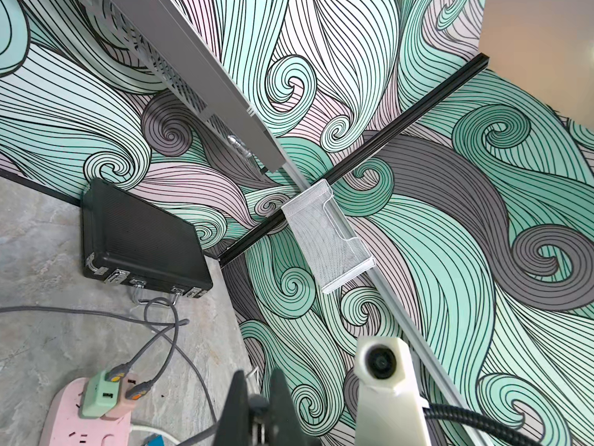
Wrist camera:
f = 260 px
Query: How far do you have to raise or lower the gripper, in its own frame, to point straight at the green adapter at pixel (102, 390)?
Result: 8.9 inches down
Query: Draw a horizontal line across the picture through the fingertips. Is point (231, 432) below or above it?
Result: below
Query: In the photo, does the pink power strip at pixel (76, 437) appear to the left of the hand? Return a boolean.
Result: true
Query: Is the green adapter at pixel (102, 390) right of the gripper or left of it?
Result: left
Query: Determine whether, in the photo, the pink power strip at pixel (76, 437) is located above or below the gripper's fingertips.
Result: below
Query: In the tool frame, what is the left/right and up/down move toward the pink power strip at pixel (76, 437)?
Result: 8.6 inches to the left / 10.4 inches down
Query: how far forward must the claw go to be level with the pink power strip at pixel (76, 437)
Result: 4.5 inches
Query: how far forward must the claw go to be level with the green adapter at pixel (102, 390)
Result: 5.7 inches
